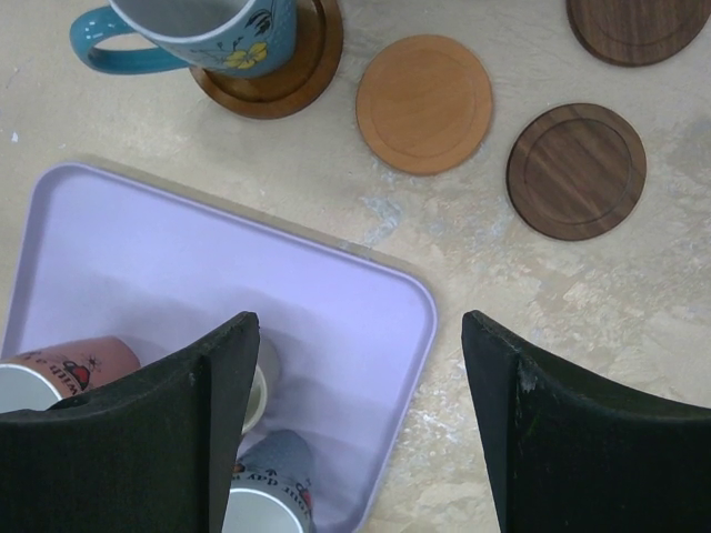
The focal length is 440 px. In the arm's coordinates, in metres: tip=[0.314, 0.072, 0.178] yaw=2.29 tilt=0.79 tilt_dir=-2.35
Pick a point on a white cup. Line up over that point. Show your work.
White cup: at (268, 360)
Going straight down, the gripper lands at: (379, 271)
Offset right in the picture ≈ -0.075 m
Offset up in the picture ≈ -0.059 m
Picture right, in the arm's axes = (cos(yaw), sin(yaw)) = (cos(2.29), sin(2.29)) = (-0.659, 0.752)
Picture up, in the arm's axes = (-sin(yaw), cos(yaw)) = (-0.752, -0.659)
Move = offset right * picture right + offset up * picture up = -0.075 * (-0.659, 0.752) + (-0.059) * (-0.752, -0.659) = (0.094, -0.018) m
Goal = tip + move = (0.314, 0.072) + (0.094, -0.018) = (0.408, 0.054) m
Distance to move = sqrt(0.094^2 + (-0.018)^2) = 0.096 m
Lined up already (within 0.02 m)? 0.096 >= 0.02, so no
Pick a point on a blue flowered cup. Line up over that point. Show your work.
Blue flowered cup: at (233, 38)
Going straight down, the gripper lands at: (379, 271)
Offset right in the picture ≈ -0.062 m
Offset up in the picture ≈ 0.118 m
Picture right, in the arm's axes = (cos(yaw), sin(yaw)) = (cos(2.29), sin(2.29)) = (-0.659, 0.752)
Picture up, in the arm's axes = (-sin(yaw), cos(yaw)) = (-0.752, -0.659)
Move = offset right * picture right + offset up * picture up = -0.062 * (-0.659, 0.752) + 0.118 * (-0.752, -0.659) = (-0.048, -0.124) m
Goal = tip + move = (0.314, 0.072) + (-0.048, -0.124) = (0.266, -0.052) m
Distance to move = sqrt((-0.048)^2 + (-0.124)^2) = 0.133 m
Lined up already (within 0.02 m)? 0.133 >= 0.02, so no
